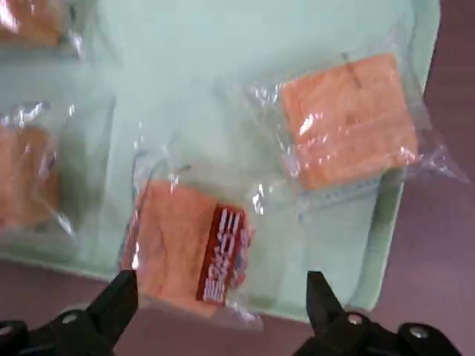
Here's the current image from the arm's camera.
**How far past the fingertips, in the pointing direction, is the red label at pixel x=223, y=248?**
20 mm

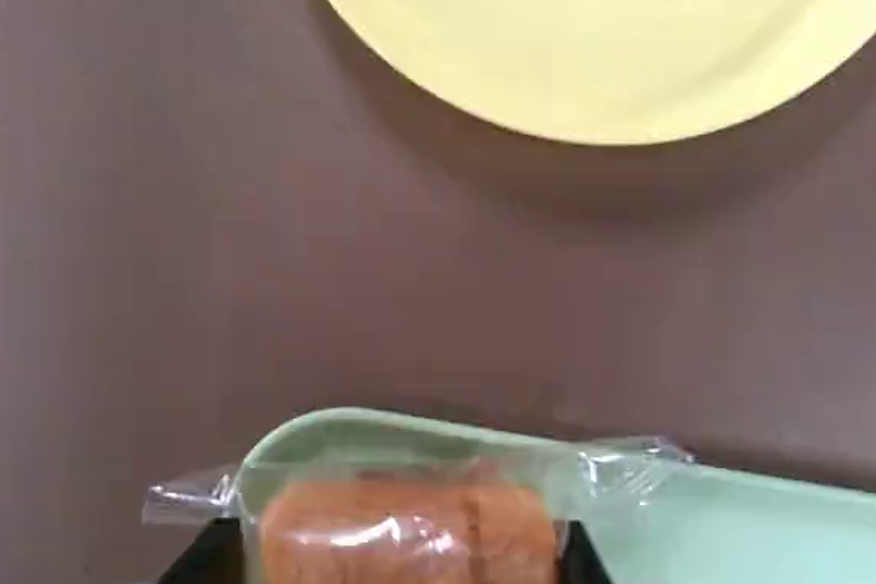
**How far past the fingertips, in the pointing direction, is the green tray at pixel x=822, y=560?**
27 mm

